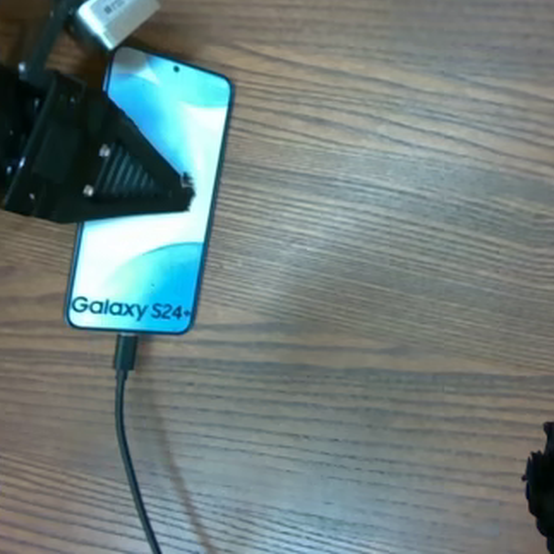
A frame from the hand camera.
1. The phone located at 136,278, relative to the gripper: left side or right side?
Left
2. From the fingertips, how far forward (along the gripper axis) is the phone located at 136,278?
Approximately 0.218 m
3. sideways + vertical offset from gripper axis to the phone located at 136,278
Left by 0.083 m; down by 0.085 m
